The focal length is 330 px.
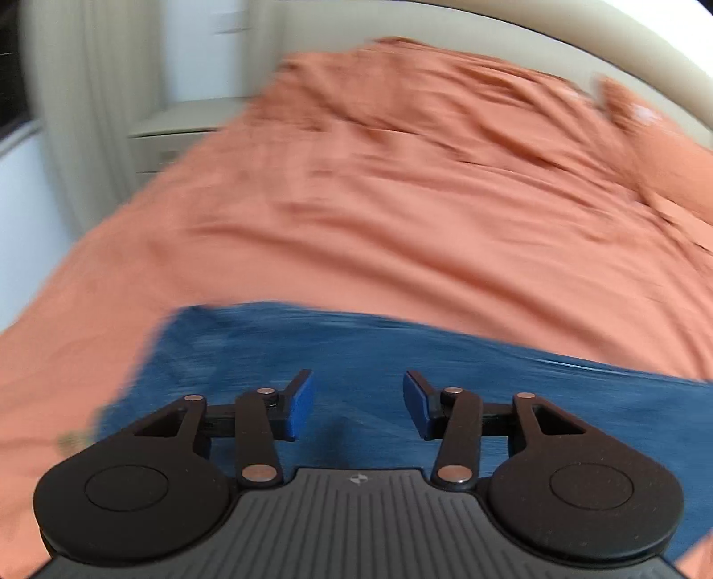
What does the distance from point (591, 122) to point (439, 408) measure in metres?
0.870

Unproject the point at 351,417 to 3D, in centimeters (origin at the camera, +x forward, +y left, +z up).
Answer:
(22.8, 0.2, -8.9)

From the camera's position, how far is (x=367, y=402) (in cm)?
23.5

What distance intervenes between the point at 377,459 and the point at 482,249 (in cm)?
28.5

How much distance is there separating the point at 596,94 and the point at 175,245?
1.229 m

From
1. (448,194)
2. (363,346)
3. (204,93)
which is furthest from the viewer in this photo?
(204,93)

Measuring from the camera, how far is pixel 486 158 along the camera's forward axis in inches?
22.97

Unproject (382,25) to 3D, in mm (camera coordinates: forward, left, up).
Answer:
(745, -84, 811)

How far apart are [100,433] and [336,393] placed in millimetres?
188

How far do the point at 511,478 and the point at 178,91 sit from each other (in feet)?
5.190

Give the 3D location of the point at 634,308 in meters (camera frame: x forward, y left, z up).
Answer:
(0.345, -0.398, -0.019)

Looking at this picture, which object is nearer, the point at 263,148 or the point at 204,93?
the point at 263,148

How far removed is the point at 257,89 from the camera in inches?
36.54

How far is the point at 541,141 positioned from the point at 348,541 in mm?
784

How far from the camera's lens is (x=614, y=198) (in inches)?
21.93

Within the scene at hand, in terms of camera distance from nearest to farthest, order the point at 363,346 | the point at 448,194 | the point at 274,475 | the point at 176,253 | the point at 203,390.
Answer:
the point at 274,475 → the point at 203,390 → the point at 363,346 → the point at 176,253 → the point at 448,194

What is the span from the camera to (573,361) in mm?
275

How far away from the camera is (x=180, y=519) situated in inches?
1.65

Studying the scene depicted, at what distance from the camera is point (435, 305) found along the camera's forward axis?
0.314 m

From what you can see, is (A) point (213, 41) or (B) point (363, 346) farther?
(A) point (213, 41)

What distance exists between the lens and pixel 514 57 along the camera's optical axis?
72.9 centimetres

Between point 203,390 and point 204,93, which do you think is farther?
point 204,93

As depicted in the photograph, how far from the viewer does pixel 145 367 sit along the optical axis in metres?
0.217
